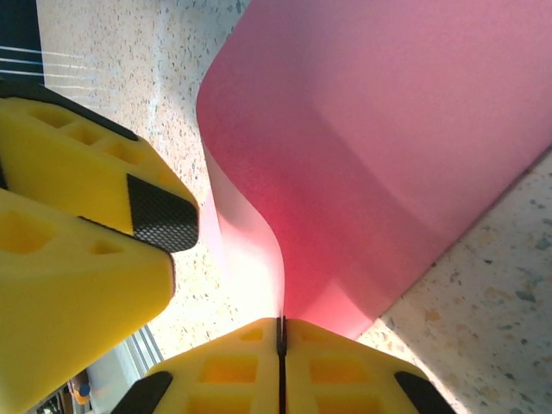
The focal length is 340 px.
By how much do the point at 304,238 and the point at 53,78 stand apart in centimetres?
50.7

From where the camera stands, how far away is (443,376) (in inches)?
3.38

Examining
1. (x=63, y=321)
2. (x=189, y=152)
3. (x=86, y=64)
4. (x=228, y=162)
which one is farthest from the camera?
(x=86, y=64)

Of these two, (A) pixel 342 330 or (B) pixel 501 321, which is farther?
(A) pixel 342 330

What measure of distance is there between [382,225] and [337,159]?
2.4 centimetres

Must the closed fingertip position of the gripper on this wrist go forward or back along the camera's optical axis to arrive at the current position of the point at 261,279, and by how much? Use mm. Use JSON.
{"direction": "forward", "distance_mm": 50}

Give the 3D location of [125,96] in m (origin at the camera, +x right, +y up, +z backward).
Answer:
(-0.110, 0.083, -0.242)

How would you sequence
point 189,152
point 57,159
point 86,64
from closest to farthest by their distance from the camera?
point 57,159
point 189,152
point 86,64

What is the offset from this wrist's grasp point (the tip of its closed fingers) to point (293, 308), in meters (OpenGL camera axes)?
(0.005, -0.003, -0.036)

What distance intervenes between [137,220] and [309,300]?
0.06m

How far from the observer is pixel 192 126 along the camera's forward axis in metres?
0.17

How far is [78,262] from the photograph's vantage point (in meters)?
0.06

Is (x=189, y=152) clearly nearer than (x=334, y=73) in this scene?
No

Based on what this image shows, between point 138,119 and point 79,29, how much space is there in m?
0.17

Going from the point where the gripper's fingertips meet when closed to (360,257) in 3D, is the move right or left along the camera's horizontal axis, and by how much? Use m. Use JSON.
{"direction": "right", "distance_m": 0.024}

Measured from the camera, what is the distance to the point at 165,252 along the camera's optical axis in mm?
76

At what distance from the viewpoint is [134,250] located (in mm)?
71

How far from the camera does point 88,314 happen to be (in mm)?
65

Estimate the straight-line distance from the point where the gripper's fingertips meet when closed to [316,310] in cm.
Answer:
2.9

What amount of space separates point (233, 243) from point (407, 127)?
97 mm

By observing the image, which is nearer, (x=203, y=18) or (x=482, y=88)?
(x=482, y=88)

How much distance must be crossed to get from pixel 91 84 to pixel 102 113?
0.125 feet

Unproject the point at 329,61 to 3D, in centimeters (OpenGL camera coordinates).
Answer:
(1.5, 4.4, -9.8)

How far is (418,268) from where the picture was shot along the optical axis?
87mm

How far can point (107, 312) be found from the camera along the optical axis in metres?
0.07

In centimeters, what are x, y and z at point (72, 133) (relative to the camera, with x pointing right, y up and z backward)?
(-5.9, 2.2, -9.7)

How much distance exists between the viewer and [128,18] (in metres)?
0.22
